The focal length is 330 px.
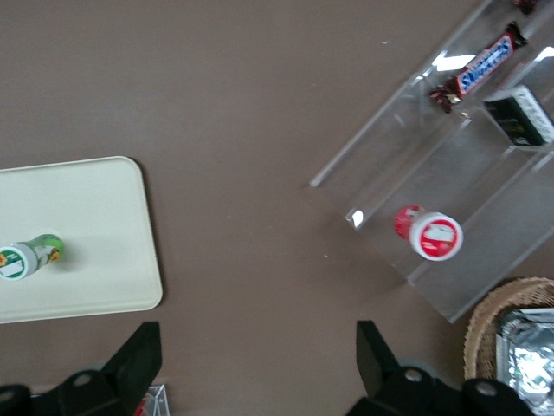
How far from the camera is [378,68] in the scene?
0.511m

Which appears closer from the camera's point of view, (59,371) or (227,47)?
(227,47)

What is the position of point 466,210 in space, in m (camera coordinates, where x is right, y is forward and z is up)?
(0.302, 0.540, -0.003)

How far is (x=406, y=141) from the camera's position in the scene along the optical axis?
52.8 cm

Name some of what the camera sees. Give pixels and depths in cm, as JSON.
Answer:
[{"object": "tray", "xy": [95, 234], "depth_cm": 56.5}]

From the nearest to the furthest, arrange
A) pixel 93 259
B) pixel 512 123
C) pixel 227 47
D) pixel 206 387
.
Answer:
pixel 512 123 < pixel 227 47 < pixel 93 259 < pixel 206 387

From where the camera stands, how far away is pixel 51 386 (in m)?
0.617

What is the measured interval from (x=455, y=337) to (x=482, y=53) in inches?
18.04

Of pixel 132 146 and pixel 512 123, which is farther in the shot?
pixel 132 146

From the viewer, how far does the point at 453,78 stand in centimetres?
46.9

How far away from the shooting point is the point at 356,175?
0.539 meters

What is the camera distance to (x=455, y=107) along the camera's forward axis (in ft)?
1.682

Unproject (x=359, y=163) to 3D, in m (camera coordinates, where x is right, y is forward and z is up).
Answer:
(0.126, 0.536, 0.072)

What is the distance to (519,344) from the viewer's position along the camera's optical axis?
1.627 feet

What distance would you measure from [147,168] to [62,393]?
19.56 inches

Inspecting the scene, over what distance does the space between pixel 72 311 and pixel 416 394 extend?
661 mm

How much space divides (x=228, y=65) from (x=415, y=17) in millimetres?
292

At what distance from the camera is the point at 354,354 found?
23.22 inches
